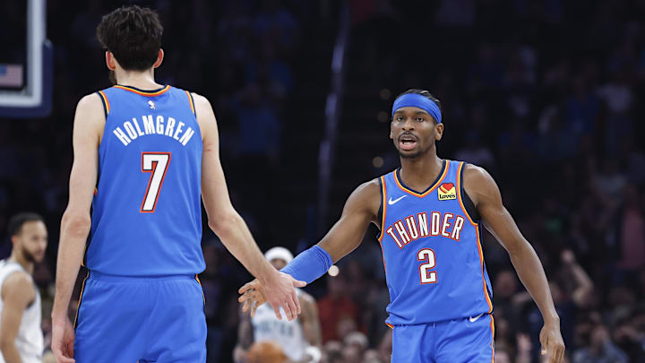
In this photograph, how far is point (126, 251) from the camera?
26.2ft

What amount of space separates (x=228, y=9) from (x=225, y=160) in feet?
15.1

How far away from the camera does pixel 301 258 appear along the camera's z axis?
1090 centimetres

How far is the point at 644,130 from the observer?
26547 millimetres

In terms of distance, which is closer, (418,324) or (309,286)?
(418,324)

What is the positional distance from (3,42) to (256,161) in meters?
11.5

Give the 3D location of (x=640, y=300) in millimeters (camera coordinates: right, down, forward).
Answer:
(3771, 1411, 22687)

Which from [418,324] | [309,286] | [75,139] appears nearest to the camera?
[75,139]

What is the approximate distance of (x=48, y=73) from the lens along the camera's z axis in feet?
48.6

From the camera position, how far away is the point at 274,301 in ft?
30.0

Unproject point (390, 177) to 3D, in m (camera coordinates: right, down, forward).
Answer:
(0.40, -0.03, 11.32)

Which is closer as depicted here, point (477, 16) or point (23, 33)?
point (23, 33)

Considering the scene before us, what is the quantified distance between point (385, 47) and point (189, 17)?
10.3ft

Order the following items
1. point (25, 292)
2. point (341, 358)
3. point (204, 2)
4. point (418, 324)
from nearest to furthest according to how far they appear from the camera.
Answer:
point (418, 324)
point (25, 292)
point (341, 358)
point (204, 2)

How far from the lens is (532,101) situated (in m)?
27.8

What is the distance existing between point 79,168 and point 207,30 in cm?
2220

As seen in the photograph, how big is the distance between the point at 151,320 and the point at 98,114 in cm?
90

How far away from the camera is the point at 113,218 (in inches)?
316

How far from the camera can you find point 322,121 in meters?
29.2

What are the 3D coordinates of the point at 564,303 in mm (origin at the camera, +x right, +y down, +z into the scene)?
(2725, 1370, 21547)

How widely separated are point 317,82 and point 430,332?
20.1 metres

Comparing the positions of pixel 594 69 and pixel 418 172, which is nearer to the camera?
pixel 418 172

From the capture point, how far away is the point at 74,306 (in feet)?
71.3
